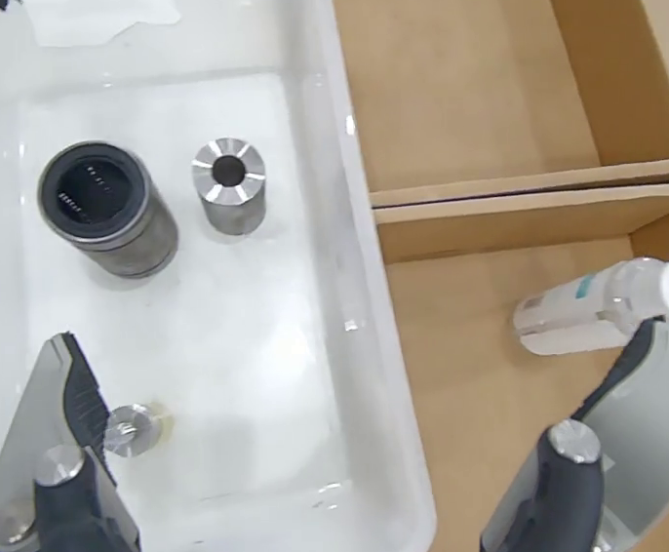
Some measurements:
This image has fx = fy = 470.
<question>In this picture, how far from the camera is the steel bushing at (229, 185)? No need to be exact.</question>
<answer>0.26 m</answer>
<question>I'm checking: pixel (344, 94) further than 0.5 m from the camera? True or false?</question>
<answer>False</answer>
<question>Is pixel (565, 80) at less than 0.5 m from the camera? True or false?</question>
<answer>True</answer>
